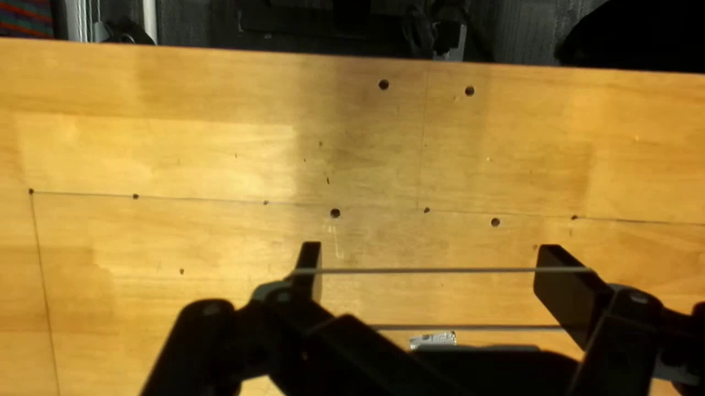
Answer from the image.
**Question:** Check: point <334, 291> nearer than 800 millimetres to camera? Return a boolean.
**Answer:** true

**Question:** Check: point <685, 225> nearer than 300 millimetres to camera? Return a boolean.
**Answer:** false

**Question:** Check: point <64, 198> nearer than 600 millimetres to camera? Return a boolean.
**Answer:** true

